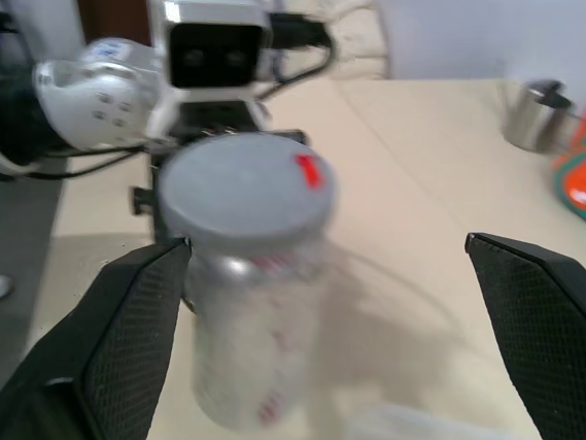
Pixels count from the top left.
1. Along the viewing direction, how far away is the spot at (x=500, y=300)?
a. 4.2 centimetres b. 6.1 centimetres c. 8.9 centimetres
c
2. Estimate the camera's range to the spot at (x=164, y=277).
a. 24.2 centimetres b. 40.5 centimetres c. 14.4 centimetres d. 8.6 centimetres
d
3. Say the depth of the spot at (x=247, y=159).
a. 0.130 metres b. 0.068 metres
a
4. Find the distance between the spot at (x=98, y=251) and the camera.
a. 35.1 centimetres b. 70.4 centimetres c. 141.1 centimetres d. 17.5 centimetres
a
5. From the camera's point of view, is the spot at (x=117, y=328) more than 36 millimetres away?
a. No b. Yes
b
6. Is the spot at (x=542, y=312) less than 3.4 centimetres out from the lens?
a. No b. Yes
a
